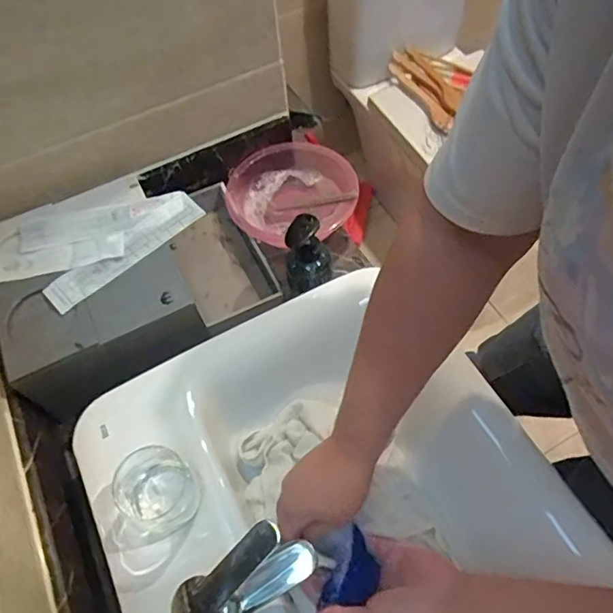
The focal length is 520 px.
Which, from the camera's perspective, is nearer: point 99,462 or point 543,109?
point 543,109

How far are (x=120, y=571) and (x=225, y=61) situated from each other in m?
0.663

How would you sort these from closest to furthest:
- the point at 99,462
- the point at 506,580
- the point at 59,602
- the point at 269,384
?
1. the point at 506,580
2. the point at 59,602
3. the point at 99,462
4. the point at 269,384

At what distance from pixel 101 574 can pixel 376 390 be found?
38.8cm

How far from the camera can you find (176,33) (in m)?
0.685

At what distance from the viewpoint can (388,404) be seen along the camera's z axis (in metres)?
0.476

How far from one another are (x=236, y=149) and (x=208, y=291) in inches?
9.67

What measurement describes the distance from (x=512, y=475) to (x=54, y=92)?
28.12 inches

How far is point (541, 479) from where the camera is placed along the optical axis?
57.0 centimetres

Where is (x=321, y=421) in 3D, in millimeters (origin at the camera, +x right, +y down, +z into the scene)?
(19, 147, 666)

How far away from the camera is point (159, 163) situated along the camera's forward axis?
82.3 cm

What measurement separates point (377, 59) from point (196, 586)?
1425 mm

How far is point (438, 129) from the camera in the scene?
4.204ft

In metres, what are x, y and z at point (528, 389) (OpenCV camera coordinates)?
(0.353, 0.131, 0.832)

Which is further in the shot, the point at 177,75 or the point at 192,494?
the point at 177,75

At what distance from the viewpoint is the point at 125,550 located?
0.530 metres

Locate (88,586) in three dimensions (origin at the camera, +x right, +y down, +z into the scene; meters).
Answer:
(-0.228, 0.293, 0.549)

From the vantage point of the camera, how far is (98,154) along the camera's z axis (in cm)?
75.9

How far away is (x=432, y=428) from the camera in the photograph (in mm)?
625

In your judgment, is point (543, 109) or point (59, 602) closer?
point (543, 109)

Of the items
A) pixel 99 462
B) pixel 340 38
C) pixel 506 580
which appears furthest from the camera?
pixel 340 38

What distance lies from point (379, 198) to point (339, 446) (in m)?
1.420

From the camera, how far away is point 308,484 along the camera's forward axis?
0.486 meters
